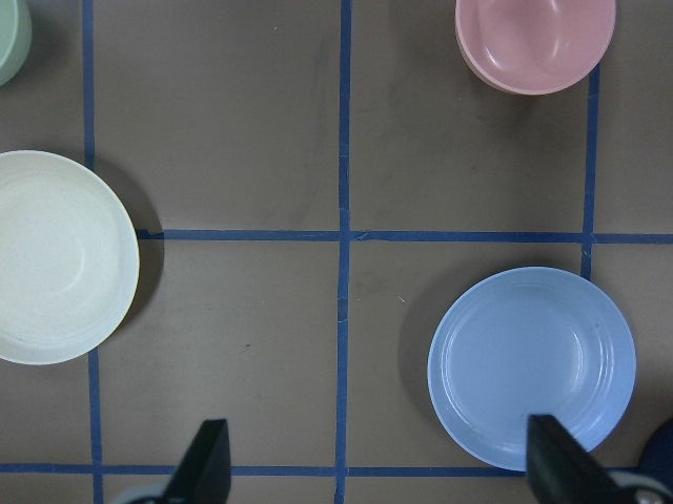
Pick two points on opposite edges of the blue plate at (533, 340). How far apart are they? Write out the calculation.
Actual span: about 19.7 cm
Edge pixels: (431, 395), (631, 335)
Apparent span = sqrt((631 - 431)^2 + (395 - 335)^2) = 209 px
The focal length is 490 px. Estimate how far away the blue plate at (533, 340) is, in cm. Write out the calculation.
Depth = focal length * actual span / apparent span = 490 * 19.7 / 209 = 46.2 cm
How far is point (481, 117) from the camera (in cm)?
46.8
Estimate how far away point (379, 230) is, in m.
0.48
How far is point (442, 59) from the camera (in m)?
0.46
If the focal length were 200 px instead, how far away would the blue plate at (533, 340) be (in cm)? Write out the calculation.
Depth = focal length * actual span / apparent span = 200 * 19.7 / 209 = 18.9 cm
